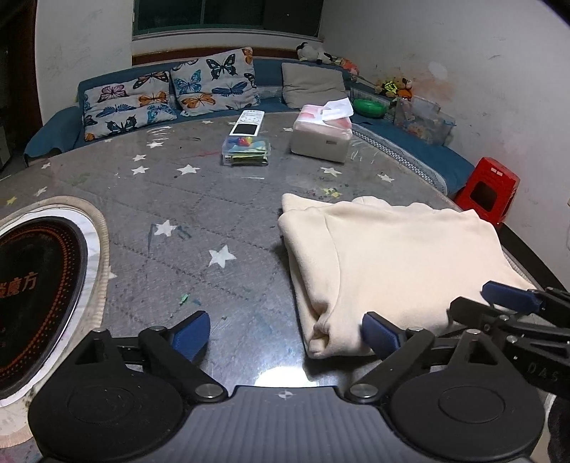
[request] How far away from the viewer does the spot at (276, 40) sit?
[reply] about 207.5 centimetres
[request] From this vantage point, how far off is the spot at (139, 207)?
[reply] about 25.5 centimetres
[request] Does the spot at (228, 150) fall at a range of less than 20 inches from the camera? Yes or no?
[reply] yes
